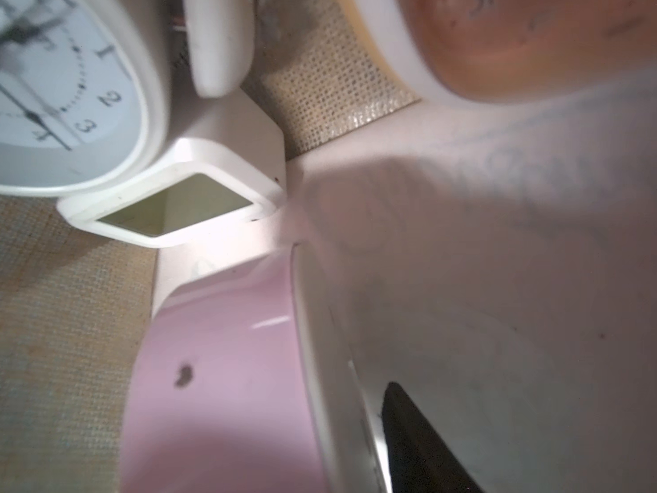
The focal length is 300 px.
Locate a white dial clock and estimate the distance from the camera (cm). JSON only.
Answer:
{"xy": [7, 86], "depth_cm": 5.7}

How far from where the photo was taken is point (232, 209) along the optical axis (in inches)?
4.54

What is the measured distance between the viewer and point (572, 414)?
93 mm

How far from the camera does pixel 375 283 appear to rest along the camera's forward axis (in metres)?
0.116

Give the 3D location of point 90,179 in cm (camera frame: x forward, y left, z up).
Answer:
(7.5, 6.6, 1.7)

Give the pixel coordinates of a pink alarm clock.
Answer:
(228, 378)

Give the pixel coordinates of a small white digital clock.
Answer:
[181,201]

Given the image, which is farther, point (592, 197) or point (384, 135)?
point (384, 135)

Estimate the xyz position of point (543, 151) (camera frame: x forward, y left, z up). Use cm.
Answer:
(10.0, -6.5, 2.7)

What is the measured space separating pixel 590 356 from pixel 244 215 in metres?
0.119

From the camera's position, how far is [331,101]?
11.4cm

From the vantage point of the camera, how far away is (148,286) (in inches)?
6.25

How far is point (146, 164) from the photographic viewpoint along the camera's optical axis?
3.08 inches

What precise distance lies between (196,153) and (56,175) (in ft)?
0.127

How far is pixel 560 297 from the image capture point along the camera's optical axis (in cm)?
9.7

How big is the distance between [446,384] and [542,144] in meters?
0.076

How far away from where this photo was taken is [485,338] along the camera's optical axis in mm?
102

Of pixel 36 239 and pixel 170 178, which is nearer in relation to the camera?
pixel 170 178

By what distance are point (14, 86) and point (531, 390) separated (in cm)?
15.3
